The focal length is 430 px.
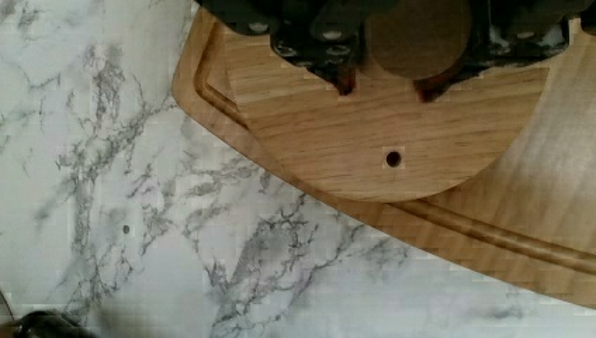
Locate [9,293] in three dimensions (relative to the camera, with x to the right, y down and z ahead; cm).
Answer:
(-24.0, 10.5, 35.1)

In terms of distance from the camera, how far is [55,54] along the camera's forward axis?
343 mm

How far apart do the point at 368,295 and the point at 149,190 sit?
0.168 m

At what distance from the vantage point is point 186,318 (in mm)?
299

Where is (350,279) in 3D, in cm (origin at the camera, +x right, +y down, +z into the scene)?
(2.8, 7.0, 26.4)

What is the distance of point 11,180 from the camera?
13.88 inches

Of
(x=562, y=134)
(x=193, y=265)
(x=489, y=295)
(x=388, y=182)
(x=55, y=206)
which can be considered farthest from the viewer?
(x=55, y=206)

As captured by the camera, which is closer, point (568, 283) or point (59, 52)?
point (568, 283)

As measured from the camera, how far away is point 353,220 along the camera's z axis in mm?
264

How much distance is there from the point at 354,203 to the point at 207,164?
0.110 meters

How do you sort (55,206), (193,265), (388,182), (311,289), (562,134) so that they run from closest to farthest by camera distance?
(388,182) → (562,134) → (311,289) → (193,265) → (55,206)

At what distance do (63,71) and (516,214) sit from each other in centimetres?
33.3

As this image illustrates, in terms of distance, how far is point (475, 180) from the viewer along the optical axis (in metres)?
0.229

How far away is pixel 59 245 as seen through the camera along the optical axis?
1.098ft

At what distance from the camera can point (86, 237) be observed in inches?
12.88

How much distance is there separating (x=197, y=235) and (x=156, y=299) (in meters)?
0.056

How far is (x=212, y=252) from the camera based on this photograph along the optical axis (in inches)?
11.57

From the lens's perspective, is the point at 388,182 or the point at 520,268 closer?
the point at 388,182

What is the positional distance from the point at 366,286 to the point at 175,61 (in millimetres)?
200

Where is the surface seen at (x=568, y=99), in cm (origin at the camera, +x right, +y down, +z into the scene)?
(13.2, -3.3, 21.8)

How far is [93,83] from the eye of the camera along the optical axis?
32.9 cm

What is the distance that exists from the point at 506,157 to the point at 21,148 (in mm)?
355

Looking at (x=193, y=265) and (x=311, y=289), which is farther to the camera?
(x=193, y=265)
